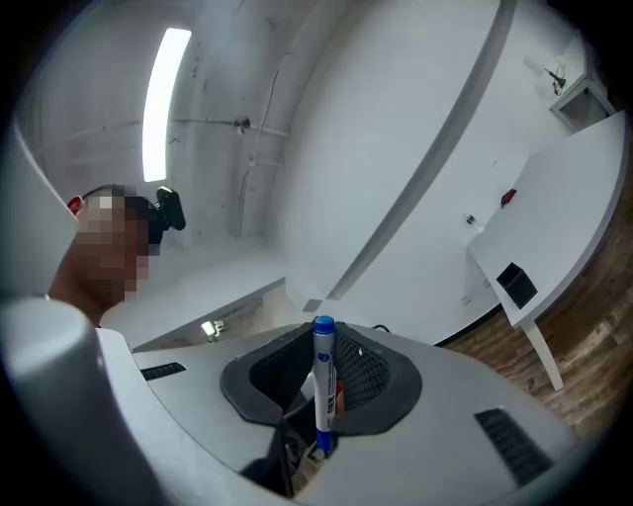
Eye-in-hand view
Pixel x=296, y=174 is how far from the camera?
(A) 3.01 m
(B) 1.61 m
B
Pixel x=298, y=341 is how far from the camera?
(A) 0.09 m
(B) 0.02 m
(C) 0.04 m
A
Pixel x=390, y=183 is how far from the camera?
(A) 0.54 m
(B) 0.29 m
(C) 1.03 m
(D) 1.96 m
C
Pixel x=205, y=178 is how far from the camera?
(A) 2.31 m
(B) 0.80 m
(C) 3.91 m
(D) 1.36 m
D
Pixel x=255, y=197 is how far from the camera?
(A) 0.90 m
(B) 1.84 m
B
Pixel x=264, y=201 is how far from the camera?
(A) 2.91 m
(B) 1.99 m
B
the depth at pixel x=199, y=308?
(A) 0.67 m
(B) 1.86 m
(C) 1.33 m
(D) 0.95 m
C
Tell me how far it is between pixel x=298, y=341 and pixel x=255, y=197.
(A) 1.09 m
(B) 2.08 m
B
